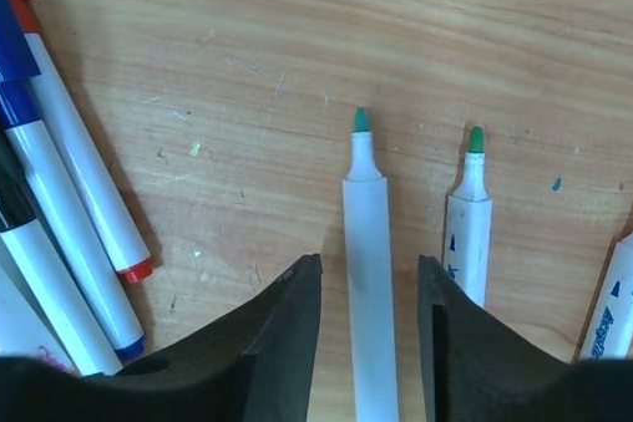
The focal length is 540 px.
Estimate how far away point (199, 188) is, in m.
0.155
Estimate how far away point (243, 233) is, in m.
0.158
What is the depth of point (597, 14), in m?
0.154
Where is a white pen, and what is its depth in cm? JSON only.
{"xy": [366, 232], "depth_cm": 15.0}
